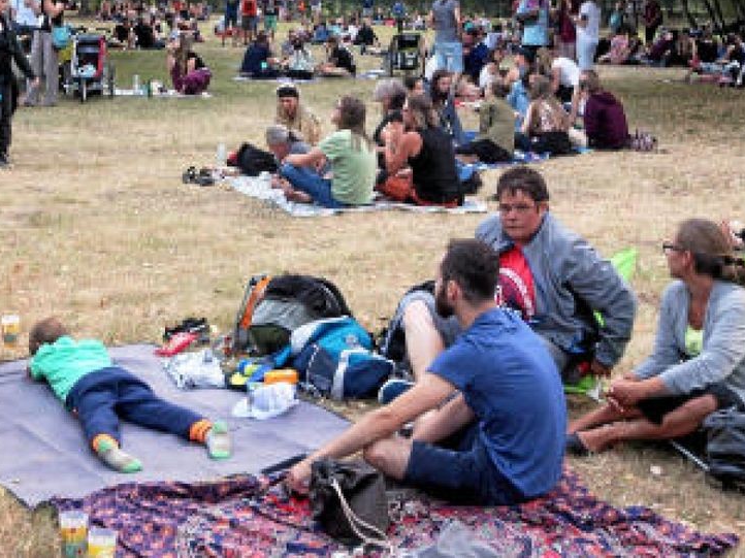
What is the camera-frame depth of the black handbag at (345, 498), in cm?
451.2
